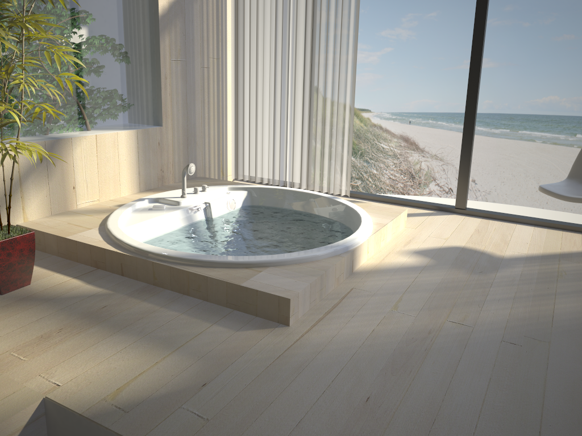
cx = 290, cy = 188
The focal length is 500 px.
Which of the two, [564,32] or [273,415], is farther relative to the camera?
[564,32]

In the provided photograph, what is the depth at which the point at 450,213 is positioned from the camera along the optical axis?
3.82 metres

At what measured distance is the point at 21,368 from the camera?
1759mm

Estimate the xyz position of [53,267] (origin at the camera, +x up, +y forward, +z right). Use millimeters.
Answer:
(-416, 2635, -1243)

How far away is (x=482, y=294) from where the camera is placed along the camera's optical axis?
243 centimetres

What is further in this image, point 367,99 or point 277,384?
point 367,99

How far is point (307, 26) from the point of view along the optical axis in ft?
13.2

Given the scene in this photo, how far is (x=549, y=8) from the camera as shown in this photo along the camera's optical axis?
475 inches

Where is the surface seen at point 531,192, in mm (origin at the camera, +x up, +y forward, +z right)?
(-127, 13037, 6237)

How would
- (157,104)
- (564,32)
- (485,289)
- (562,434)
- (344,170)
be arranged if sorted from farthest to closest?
(564,32) > (344,170) > (157,104) > (485,289) > (562,434)

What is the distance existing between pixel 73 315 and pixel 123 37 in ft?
6.83

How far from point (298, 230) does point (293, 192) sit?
0.56 m

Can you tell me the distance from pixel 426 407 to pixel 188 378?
0.79m

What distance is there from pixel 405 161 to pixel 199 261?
39.6 ft

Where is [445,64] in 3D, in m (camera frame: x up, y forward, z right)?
(3.22, 13.11, 4.04)

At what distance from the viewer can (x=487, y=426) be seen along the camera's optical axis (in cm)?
152

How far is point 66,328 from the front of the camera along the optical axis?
6.65 feet

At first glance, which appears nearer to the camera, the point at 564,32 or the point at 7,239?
the point at 7,239

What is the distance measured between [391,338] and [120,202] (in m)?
2.18

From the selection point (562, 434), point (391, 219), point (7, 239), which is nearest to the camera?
point (562, 434)

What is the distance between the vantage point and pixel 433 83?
43.6ft

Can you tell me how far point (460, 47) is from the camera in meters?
12.9

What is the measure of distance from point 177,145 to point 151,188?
424mm
